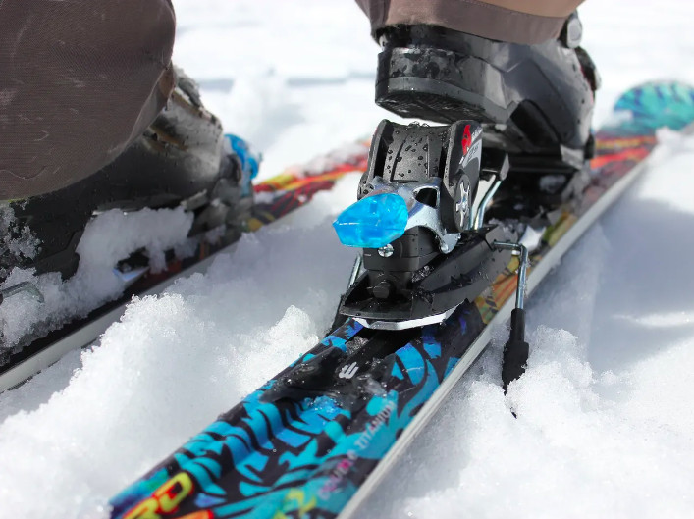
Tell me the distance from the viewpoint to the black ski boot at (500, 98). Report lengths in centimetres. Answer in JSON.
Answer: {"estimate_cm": 82.4}
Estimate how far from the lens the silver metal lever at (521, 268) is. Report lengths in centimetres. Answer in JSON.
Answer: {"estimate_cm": 77.3}
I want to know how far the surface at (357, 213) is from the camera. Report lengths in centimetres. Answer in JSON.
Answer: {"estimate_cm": 68.2}
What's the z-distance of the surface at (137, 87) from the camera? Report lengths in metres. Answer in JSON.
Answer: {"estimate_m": 0.744}
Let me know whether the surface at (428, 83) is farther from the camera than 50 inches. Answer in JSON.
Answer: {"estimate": false}
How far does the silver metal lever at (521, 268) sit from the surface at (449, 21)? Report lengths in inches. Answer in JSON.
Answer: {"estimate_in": 7.9}
